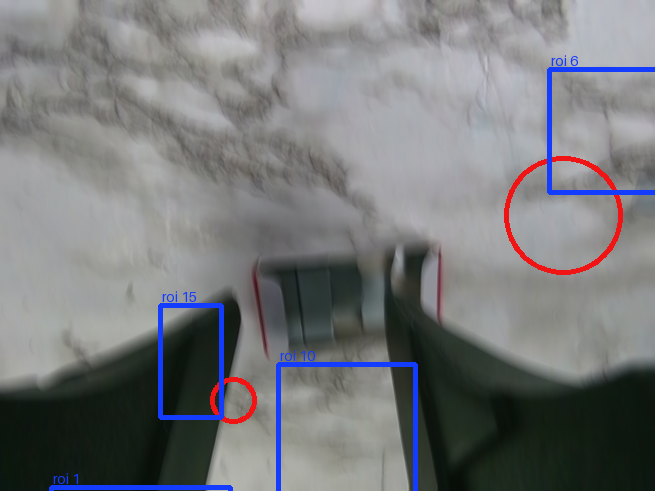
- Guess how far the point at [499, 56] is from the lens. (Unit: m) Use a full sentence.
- The point at [499, 56] lies at roughly 0.138 m from the camera.
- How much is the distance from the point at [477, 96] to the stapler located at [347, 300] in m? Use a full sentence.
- Measured in 3D, the distance from the point at [477, 96] to the stapler located at [347, 300] is 0.091 m.
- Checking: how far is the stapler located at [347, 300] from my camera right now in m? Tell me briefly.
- The depth of the stapler located at [347, 300] is 0.165 m.
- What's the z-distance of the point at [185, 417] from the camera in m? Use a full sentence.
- The range from the camera to the point at [185, 417] is 0.093 m.
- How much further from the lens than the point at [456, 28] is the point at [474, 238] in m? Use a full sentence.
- The depth of the point at [474, 238] exceeds that of the point at [456, 28] by 0.030 m.
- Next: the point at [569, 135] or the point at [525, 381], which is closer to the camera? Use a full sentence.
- The point at [569, 135] and the point at [525, 381] differ in depth, and the closer of them is the point at [525, 381].
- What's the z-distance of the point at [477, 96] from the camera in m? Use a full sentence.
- Looking through the camera, the point at [477, 96] is about 0.142 m away.
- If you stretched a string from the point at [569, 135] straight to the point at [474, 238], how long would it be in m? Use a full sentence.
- The vector from the point at [569, 135] to the point at [474, 238] has a length of 0.052 m.
